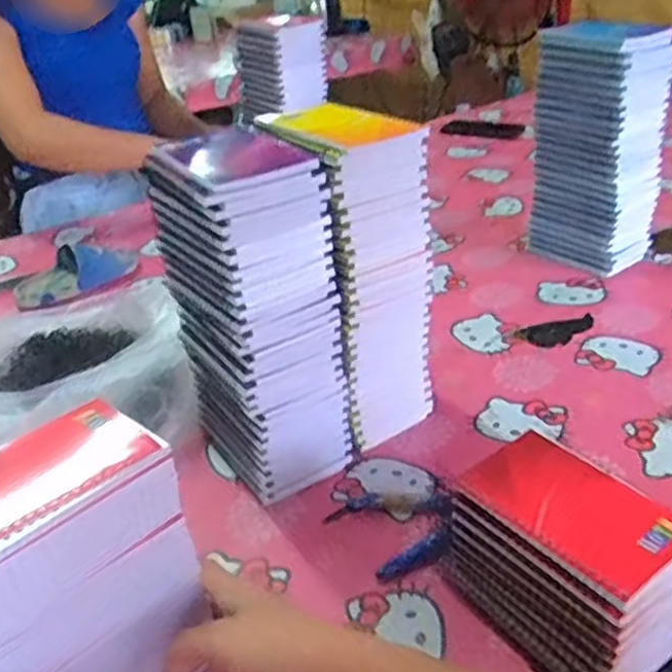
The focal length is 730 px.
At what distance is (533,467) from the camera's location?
0.498 m

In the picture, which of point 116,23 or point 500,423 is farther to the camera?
point 116,23

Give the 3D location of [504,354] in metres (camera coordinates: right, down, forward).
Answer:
(0.187, 0.021, 0.813)

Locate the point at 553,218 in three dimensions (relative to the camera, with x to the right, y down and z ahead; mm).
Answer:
(288, -156, 972)

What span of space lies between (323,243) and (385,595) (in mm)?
266

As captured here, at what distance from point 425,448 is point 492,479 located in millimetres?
192

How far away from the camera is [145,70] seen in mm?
1446

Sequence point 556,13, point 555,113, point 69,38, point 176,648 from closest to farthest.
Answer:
point 176,648 → point 555,113 → point 69,38 → point 556,13

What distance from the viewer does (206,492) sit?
25.60 inches

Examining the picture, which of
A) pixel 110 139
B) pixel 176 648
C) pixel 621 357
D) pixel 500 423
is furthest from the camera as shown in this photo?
pixel 110 139

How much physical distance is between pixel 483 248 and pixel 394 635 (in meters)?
0.668

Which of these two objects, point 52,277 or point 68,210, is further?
point 68,210

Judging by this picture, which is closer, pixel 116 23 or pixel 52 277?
pixel 52 277

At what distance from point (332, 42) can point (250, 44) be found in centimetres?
162.5

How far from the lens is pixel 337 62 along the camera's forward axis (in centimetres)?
262.3

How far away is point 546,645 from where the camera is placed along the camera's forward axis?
463 millimetres

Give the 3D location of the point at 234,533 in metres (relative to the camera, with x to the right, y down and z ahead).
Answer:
(-0.084, 0.164, 0.607)

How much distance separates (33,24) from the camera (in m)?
1.260

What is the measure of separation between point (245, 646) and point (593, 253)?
732mm

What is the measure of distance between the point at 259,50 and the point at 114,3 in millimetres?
377

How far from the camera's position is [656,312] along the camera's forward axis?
0.851 meters

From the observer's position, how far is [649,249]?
985 millimetres

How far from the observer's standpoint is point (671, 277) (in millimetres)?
930
